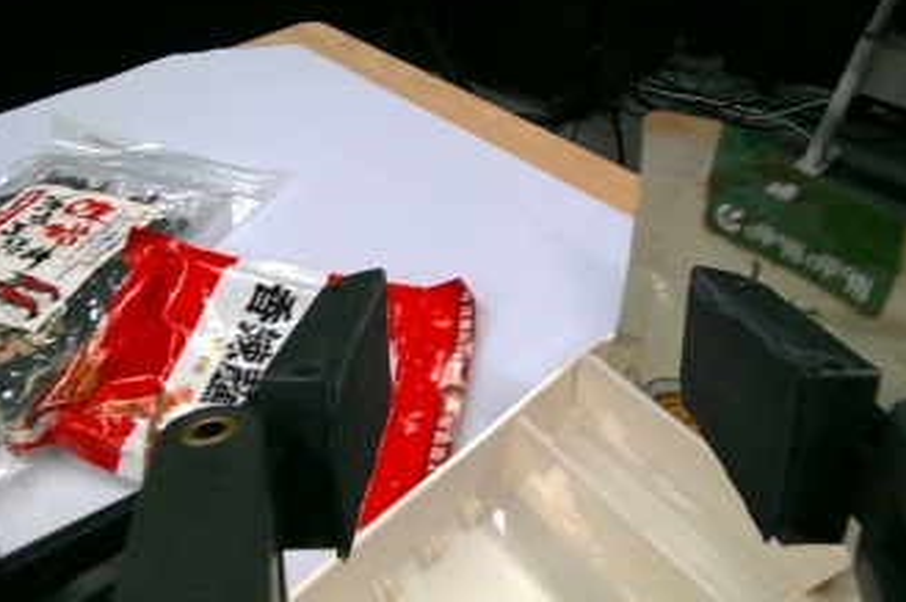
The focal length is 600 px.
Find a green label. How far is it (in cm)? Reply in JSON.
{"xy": [788, 216], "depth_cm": 21.4}
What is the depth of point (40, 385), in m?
0.314
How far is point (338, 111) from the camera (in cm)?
54.1
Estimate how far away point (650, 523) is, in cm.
28.3
